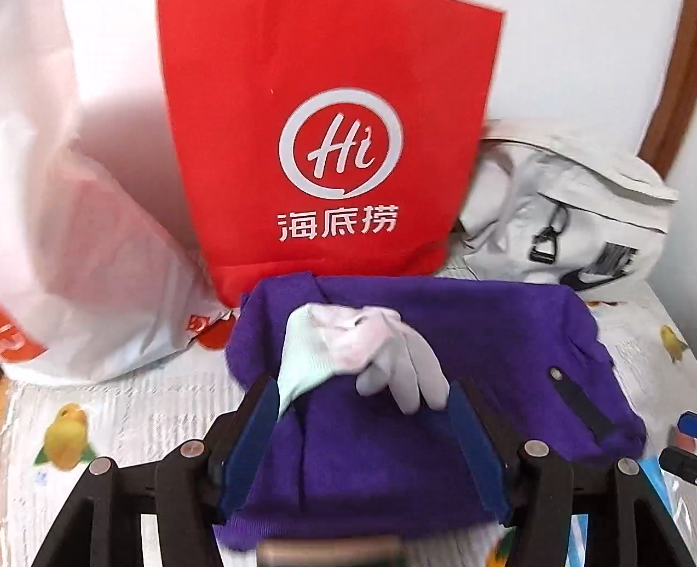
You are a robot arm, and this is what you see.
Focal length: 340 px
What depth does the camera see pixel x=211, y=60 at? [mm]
Somewhere near 153 mm.

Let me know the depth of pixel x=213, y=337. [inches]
I'd estimate 11.3 in.

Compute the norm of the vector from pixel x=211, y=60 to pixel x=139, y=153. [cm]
I get 17.6 cm.

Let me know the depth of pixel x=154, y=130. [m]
0.265 m or so.

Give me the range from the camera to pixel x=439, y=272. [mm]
About 371 mm from the camera.

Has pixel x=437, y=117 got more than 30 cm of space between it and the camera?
no

